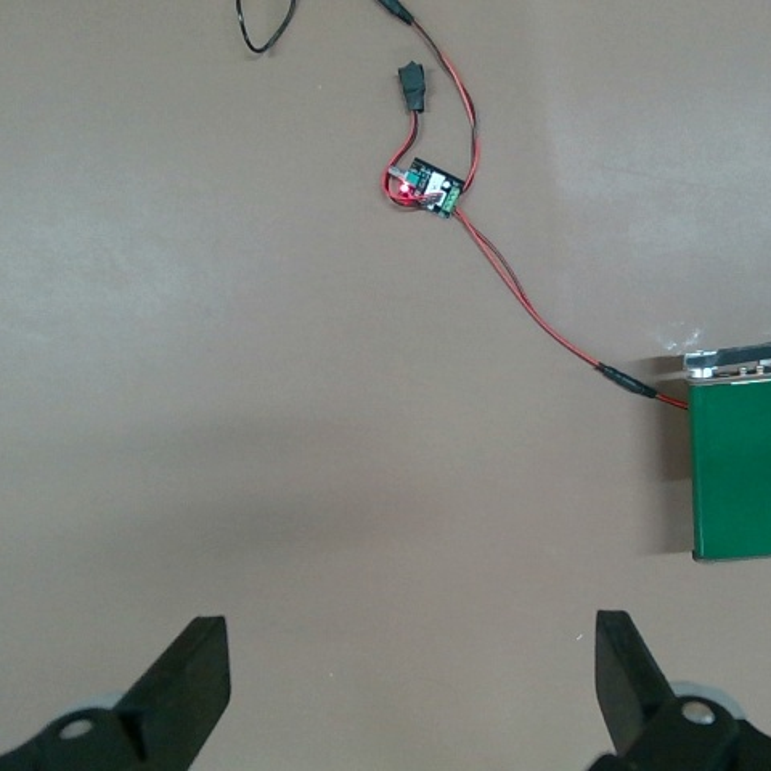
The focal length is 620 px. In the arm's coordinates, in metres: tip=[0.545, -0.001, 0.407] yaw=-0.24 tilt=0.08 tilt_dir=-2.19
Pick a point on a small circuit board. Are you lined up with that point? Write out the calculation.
Small circuit board: pixel (437, 188)
Spot straight below the gripper: (457, 387)
Gap right in the picture ≈ -0.012 m
Gap up in the picture ≈ 0.175 m
Picture right, in the arm's axes = (cos(yaw), sin(yaw)) = (cos(-0.24), sin(-0.24)) = (0.971, -0.238)
Picture up, in the arm's axes = (-sin(yaw), cos(yaw)) = (0.238, 0.971)
Move = gap right × picture right + gap up × picture up = -0.012 × (0.971, -0.238) + 0.175 × (0.238, 0.971) = (0.030, 0.173) m
Target = tip + move = (0.545, -0.001) + (0.030, 0.173) = (0.575, 0.172) m
Distance to move = √(0.030² + 0.173²) = 0.176 m
Lined up (within 0.02 m)? 0.176 ≥ 0.02, so no
